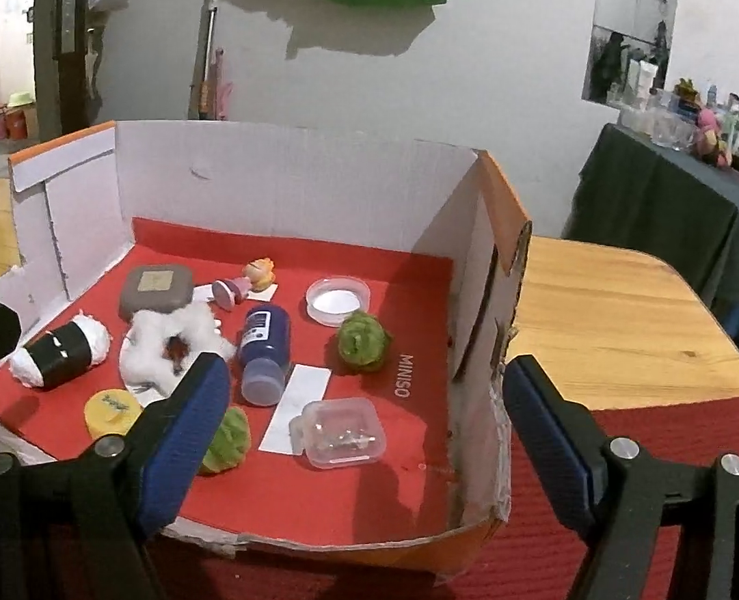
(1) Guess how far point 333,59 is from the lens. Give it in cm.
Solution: 102.9
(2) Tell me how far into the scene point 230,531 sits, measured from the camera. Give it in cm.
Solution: 15.7
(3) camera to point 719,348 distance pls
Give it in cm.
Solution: 28.2
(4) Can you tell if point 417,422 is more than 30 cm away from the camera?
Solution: no
